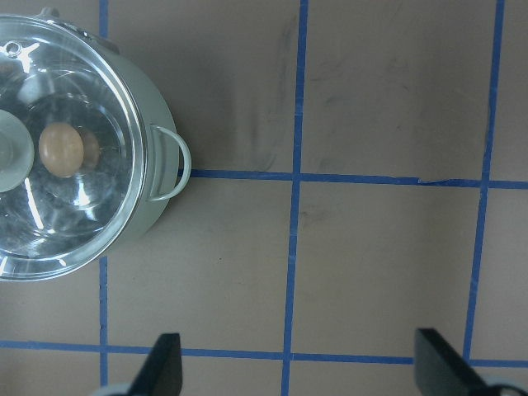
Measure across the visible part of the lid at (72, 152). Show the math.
Physical size ≈ 21.7 cm
Edges: (72, 31), (72, 270)
Apparent size = 270 - 31 = 239 px
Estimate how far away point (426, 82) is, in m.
0.462
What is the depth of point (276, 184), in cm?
47.8
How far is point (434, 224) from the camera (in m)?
0.482
